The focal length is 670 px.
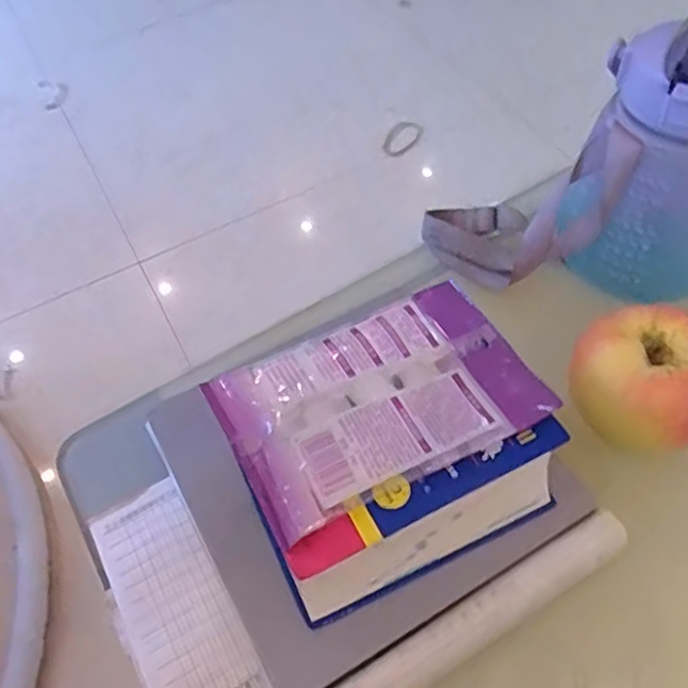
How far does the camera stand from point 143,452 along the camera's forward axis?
431mm

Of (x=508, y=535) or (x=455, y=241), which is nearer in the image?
(x=508, y=535)

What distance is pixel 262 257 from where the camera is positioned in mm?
1279

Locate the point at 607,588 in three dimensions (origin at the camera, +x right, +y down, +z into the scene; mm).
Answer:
(145, 135, 367)

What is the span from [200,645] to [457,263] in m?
0.322

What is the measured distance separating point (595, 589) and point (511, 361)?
0.135 metres

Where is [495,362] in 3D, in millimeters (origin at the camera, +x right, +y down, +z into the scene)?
(81, 10, 355)

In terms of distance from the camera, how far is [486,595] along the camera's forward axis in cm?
34.3

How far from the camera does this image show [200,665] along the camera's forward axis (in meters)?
0.354

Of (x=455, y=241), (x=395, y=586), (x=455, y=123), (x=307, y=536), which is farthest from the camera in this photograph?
(x=455, y=123)

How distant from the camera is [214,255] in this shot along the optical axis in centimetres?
122.8

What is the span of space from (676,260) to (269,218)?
90.2 centimetres

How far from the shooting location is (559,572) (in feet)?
1.151

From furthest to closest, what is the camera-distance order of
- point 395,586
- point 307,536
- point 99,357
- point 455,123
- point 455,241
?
point 455,123 > point 99,357 > point 455,241 > point 395,586 > point 307,536

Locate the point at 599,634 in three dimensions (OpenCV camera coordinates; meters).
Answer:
(0.137, 0.155, 0.356)

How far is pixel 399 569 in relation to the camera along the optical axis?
344mm

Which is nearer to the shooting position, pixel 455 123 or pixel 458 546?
pixel 458 546

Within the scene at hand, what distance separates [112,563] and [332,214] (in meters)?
1.003

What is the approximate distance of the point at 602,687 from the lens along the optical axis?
344 millimetres

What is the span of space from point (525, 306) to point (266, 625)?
0.275 metres

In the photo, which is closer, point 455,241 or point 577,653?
point 577,653

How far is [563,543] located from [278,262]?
100.8cm

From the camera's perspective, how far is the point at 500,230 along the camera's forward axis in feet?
1.712
